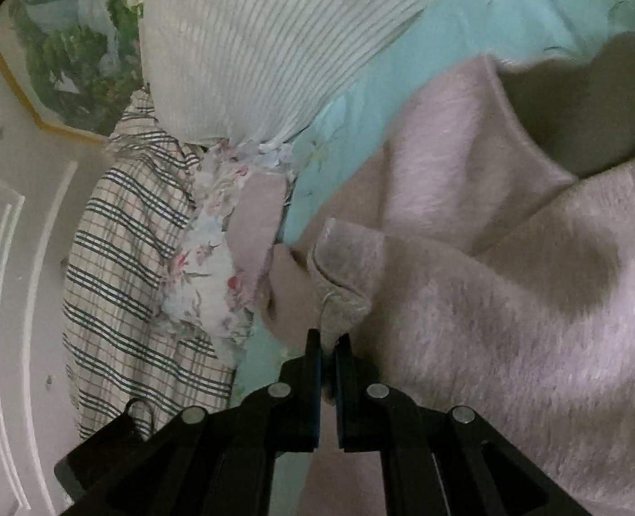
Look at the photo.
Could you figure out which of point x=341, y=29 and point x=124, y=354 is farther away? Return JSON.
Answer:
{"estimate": "point x=124, y=354"}
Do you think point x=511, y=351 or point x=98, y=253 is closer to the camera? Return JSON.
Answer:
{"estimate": "point x=511, y=351"}
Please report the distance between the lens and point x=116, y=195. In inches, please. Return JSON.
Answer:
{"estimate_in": 19}
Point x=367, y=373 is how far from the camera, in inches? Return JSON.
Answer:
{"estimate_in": 3}
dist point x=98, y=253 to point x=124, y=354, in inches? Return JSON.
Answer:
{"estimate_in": 8}
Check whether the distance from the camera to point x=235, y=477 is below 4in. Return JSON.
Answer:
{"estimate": true}
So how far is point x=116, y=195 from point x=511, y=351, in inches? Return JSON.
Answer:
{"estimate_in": 27}
